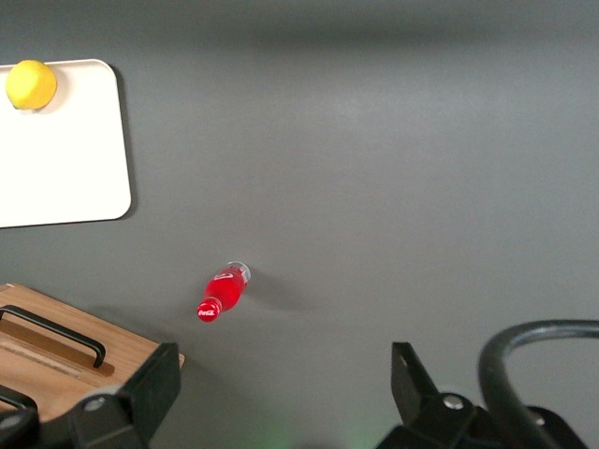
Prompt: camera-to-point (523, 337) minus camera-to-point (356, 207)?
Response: -424mm

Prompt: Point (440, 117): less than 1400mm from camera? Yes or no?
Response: yes

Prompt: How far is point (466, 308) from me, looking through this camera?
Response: 656mm

